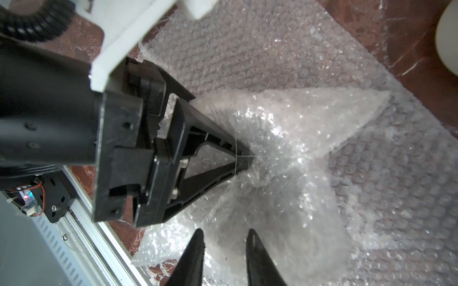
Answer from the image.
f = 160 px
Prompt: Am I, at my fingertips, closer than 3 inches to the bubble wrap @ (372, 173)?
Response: Nope

